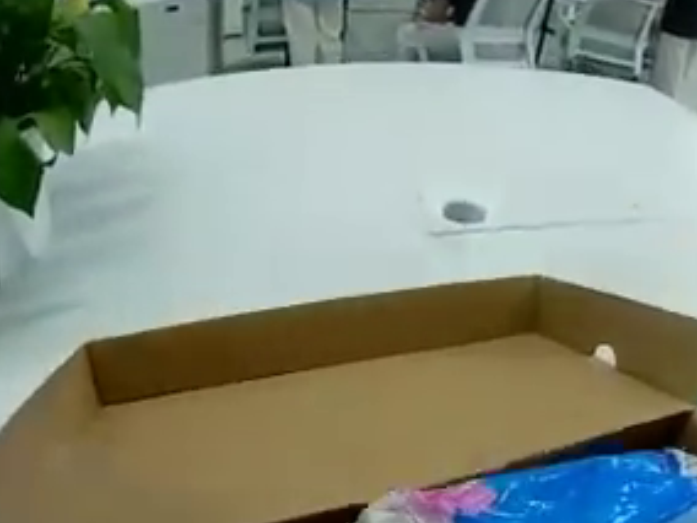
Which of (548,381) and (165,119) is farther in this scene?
(165,119)

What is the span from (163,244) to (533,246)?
13.44 inches

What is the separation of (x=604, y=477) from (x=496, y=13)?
8.019 feet

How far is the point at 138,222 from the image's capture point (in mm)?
498

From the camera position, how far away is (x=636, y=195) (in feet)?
1.787

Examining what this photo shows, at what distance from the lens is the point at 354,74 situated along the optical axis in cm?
88.8

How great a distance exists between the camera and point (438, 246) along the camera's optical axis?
0.445m

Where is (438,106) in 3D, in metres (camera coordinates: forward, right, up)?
(0.752, 0.124, 0.235)

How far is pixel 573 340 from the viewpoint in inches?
11.49

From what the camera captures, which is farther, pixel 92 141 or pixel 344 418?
pixel 92 141

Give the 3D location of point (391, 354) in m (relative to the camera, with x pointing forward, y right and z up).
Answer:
(0.316, 0.026, -0.058)

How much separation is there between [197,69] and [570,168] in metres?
2.745

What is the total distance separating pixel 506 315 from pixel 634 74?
310.0 cm

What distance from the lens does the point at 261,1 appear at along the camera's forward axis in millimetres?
2606

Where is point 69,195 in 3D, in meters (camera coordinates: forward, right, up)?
(0.564, -0.345, 0.090)

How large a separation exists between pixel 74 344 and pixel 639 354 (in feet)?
1.277

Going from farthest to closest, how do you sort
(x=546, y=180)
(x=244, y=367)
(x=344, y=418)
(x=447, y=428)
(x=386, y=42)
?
1. (x=386, y=42)
2. (x=546, y=180)
3. (x=244, y=367)
4. (x=344, y=418)
5. (x=447, y=428)

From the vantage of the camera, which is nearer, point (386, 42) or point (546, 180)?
point (546, 180)

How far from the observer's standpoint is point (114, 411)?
0.277 m

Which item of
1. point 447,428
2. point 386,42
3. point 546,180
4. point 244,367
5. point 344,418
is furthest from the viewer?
point 386,42

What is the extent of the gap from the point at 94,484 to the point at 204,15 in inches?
117.45

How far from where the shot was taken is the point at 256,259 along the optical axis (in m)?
0.437

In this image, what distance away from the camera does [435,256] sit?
0.432m
